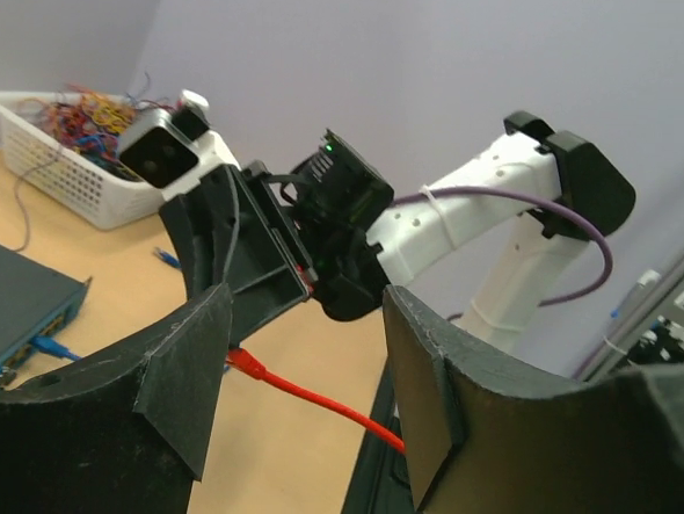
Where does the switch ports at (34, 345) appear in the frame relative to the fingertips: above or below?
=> below
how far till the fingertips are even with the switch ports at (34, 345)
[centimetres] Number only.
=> 10.7
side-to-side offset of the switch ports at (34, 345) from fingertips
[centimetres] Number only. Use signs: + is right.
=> -26.2
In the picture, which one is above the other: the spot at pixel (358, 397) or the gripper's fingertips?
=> the gripper's fingertips
